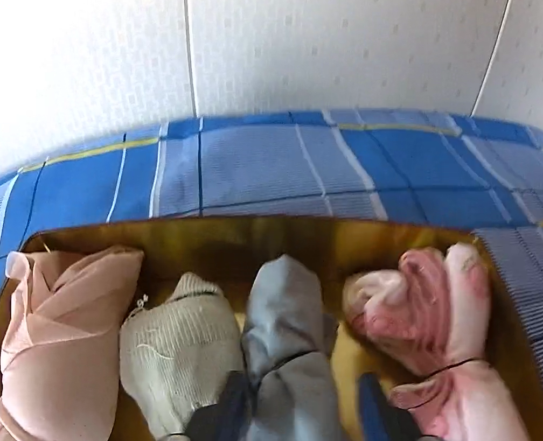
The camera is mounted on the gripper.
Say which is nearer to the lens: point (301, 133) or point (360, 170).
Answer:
Point (360, 170).
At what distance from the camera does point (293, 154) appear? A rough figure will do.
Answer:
318 millimeters.
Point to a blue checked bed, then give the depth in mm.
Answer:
(411, 169), 311 millimeters
